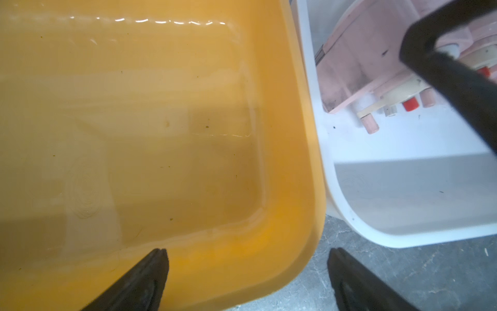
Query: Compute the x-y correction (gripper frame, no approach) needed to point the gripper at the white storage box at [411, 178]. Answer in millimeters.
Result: The alignment correction needed for the white storage box at [411, 178] in the end effector's frame is 199 millimeters to the right and 28 millimeters down.
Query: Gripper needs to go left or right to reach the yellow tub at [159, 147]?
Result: From the hand's current position, the yellow tub at [159, 147] is to the left.
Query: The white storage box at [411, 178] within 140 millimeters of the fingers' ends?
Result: nope
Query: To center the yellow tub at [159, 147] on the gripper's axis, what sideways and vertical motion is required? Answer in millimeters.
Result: In the gripper frame, pointing the fingers straight at the yellow tub at [159, 147] calls for a shift of 82 millimeters to the left and 22 millimeters up.
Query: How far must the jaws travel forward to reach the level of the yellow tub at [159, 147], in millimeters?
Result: Projected onto the approach axis, the distance from the fingertips to the yellow tub at [159, 147] comes to 88 millimeters.
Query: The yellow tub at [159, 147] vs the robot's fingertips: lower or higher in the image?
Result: In the image, the yellow tub at [159, 147] appears higher than the robot's fingertips.
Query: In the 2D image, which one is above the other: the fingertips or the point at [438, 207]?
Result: In the 2D image, the point at [438, 207] is above the fingertips.
